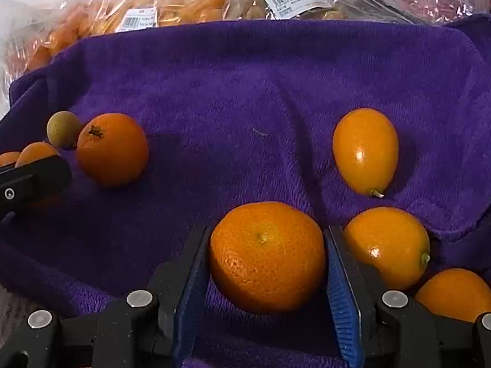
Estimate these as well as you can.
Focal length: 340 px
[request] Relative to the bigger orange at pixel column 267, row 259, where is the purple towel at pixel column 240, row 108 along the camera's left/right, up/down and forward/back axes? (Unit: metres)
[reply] Left 0.017 meters, up 0.058 meters, forward 0.119 meters
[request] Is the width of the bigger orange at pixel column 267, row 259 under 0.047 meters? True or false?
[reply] True
